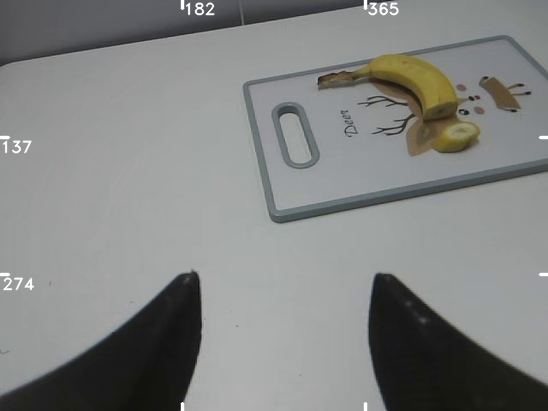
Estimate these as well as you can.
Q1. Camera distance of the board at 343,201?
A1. approximately 41.3 cm

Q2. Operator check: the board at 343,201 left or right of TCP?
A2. right

